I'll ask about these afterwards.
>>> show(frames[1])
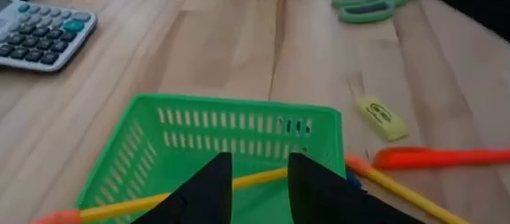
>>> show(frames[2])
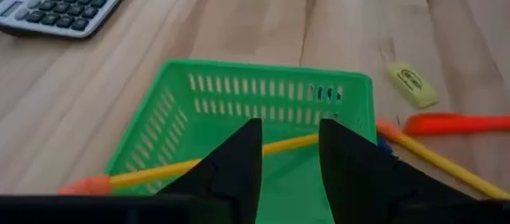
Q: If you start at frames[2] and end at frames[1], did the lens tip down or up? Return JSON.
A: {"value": "up"}
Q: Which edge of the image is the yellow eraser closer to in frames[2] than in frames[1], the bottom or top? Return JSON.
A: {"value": "top"}
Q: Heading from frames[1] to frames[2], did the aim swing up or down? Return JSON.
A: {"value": "down"}
